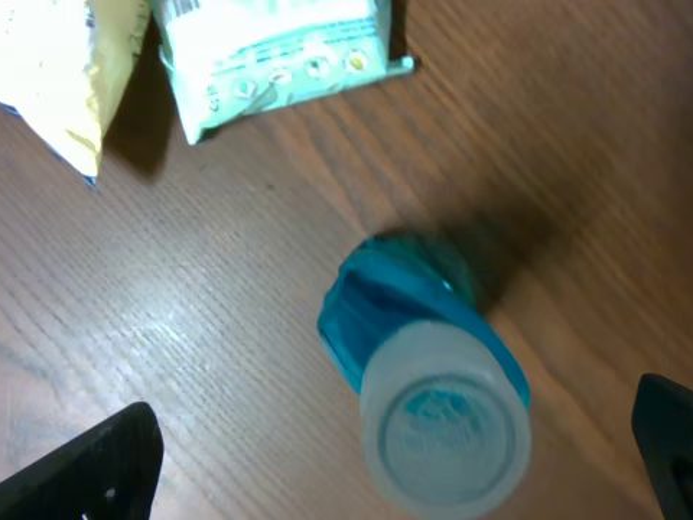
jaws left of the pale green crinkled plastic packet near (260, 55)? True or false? False.
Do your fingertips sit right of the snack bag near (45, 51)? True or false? True.
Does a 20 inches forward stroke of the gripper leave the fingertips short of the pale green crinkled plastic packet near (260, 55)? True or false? False.
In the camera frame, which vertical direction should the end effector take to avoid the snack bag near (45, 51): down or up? Down.
